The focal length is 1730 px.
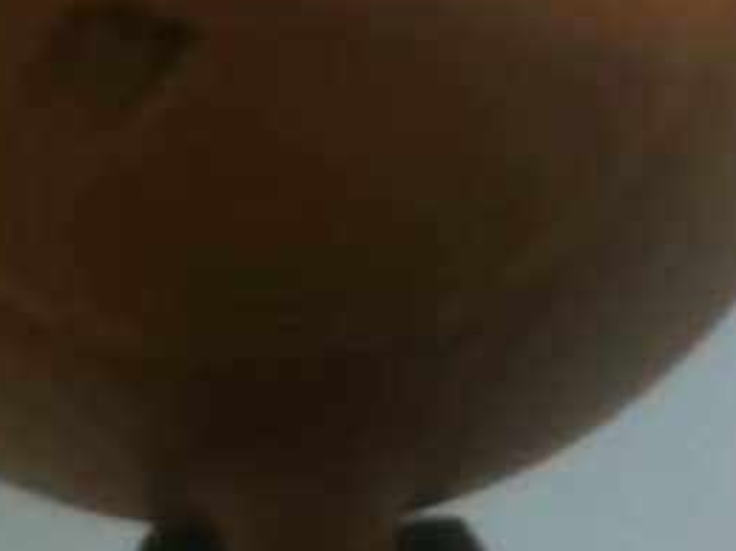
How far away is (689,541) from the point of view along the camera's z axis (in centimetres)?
41.3

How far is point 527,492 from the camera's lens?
42.3cm

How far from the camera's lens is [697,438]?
1.335ft

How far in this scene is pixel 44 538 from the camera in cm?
45.2
